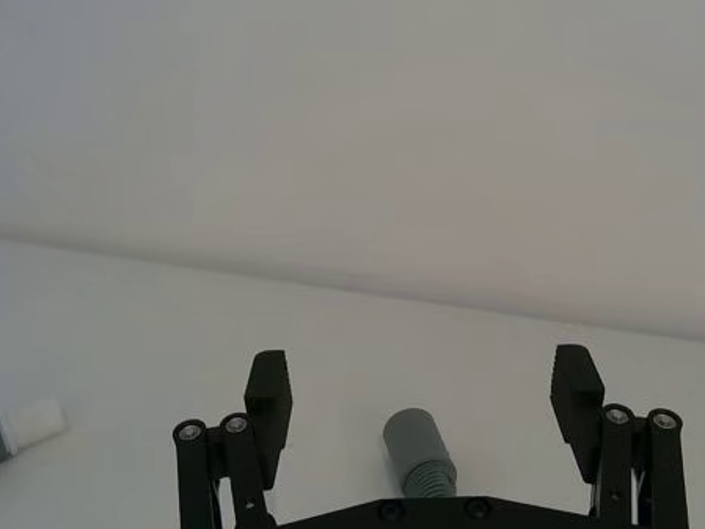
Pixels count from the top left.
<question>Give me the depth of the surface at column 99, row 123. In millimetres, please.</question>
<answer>The camera is 476 millimetres from the surface at column 99, row 123.</answer>
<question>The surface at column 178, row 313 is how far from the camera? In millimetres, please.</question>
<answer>The camera is 454 millimetres from the surface at column 178, row 313.</answer>
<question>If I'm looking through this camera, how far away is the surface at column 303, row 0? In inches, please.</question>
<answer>Maybe 15.5 inches.</answer>
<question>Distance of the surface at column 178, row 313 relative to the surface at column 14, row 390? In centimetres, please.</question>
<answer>My estimate is 11.3 centimetres.</answer>
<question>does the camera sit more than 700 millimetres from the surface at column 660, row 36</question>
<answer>No.</answer>
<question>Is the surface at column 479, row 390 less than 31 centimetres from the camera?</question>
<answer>No.</answer>
